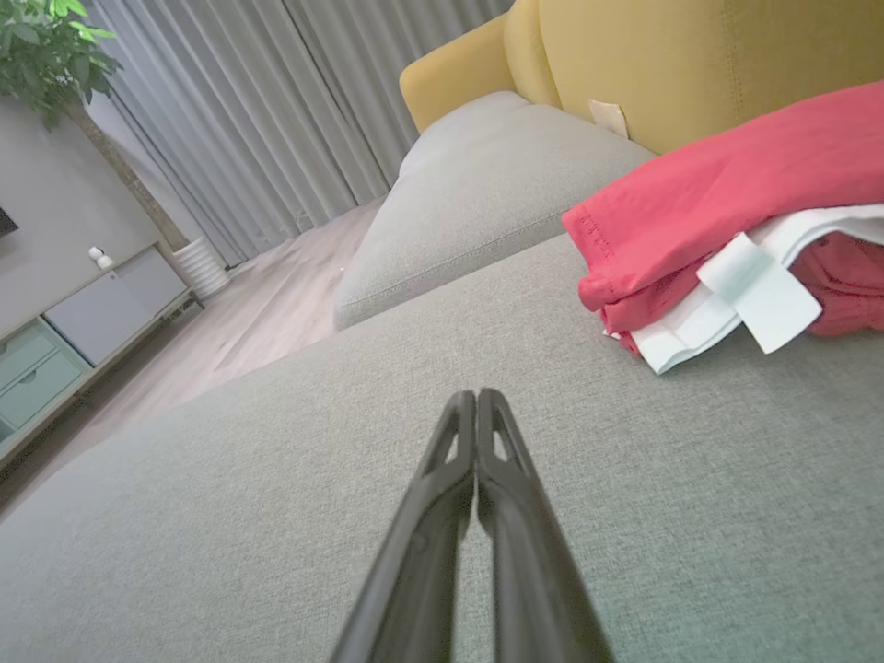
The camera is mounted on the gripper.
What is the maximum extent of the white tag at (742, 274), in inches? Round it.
about 2in
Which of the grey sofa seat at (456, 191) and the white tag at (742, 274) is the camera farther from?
the grey sofa seat
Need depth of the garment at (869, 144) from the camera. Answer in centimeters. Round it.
about 19cm
